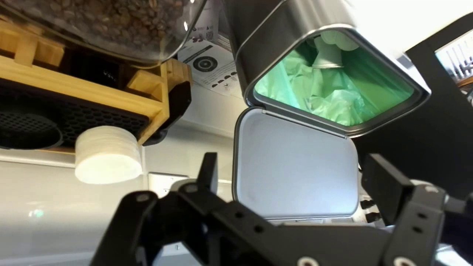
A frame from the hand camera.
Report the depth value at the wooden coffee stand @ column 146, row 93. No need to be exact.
I'd estimate 313 mm.
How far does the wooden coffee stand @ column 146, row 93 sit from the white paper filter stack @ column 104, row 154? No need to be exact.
Approximately 84 mm.
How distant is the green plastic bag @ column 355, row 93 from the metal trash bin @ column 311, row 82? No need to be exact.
It's about 69 mm.
